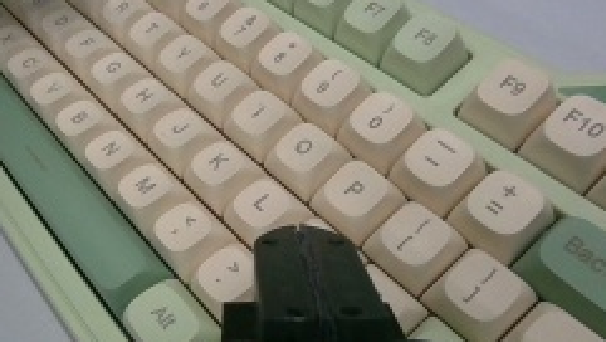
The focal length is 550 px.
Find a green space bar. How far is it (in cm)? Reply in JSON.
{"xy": [119, 265], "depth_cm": 14.1}
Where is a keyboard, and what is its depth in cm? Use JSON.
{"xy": [194, 91], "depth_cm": 16.7}
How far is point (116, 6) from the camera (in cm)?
19.4
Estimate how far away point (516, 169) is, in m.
0.13
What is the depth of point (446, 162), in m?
0.13
